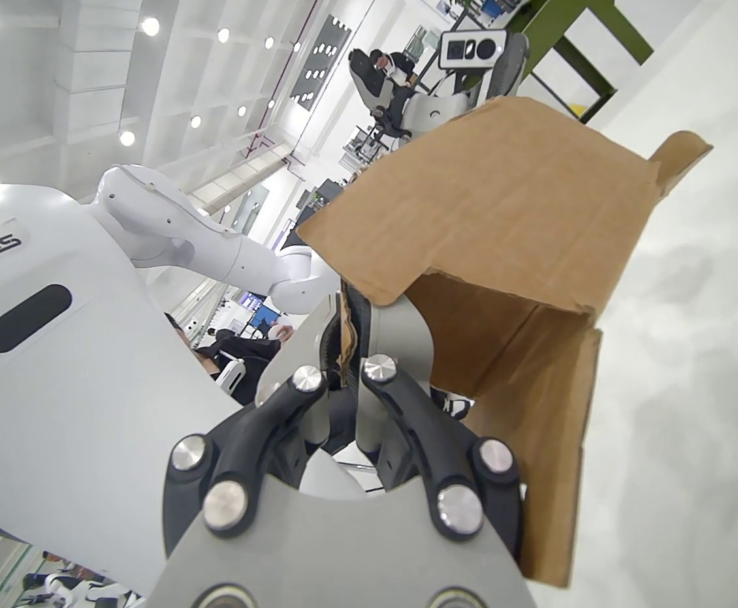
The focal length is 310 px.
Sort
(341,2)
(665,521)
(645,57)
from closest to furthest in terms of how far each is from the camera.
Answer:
1. (665,521)
2. (645,57)
3. (341,2)

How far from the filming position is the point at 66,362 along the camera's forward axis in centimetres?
23.4

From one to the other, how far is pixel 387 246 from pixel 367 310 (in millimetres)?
21

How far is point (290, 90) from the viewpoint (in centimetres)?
561.4

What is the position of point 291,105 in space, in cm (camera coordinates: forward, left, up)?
(567.6, 151.7, 381.4)

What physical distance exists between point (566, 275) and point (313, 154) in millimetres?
6509

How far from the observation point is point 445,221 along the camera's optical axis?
0.10m

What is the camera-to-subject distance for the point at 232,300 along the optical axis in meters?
4.61

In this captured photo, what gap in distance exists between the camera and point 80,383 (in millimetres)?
240

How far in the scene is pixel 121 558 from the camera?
25.8cm

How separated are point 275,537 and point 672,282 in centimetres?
36.5

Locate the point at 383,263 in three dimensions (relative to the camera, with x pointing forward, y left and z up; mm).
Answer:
(94, -3, 12)

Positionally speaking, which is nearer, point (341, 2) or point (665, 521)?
point (665, 521)

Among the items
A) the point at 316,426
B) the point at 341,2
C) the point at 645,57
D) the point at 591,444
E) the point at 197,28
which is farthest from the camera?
the point at 341,2

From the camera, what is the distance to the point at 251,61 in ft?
15.40

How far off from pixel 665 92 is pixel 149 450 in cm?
72.7

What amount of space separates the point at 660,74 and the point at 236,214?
609.2 centimetres

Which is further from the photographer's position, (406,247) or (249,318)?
(249,318)

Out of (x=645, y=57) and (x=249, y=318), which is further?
(x=249, y=318)

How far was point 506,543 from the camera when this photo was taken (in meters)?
0.06

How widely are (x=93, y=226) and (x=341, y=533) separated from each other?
38.5cm

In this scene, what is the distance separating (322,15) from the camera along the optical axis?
5232 mm

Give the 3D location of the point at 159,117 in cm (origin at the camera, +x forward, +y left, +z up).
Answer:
(374.2, 277.2, 245.8)
